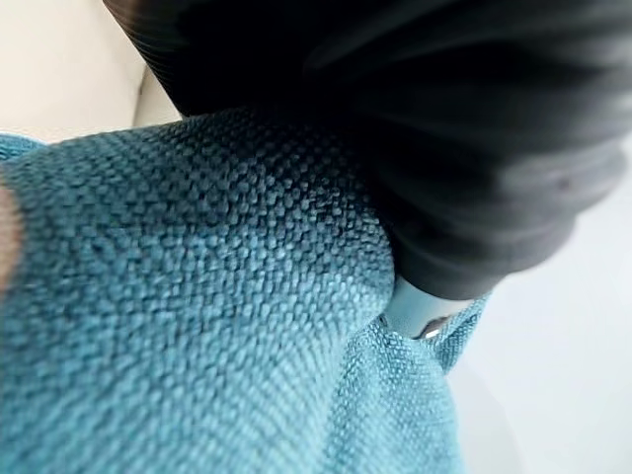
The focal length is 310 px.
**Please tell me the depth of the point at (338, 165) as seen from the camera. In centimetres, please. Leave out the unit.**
6.5

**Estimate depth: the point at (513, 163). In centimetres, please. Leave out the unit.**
4.9

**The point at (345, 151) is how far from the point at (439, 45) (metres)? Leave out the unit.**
0.026

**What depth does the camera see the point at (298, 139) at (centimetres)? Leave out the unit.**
6.4

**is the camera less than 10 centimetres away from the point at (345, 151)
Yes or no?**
Yes.

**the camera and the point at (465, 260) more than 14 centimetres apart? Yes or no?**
No.

